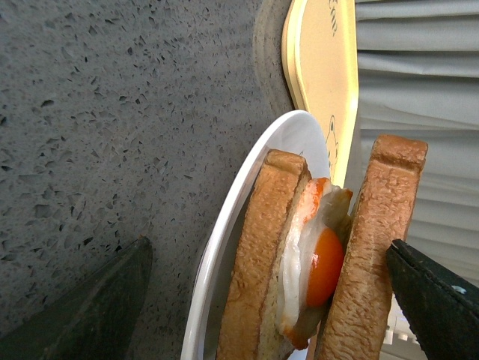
Query: What's the left-right and up-down distance between where the gripper is pointing and the plate at (296,133)? Measure in mm. No need to be exact.
Result: right by 20 mm and up by 16 mm
Query: If we only count the gripper's forward direction, how far is the plate at (296,133) from the fingertips? Measure in mm. No need to be exact.
Result: around 65 mm
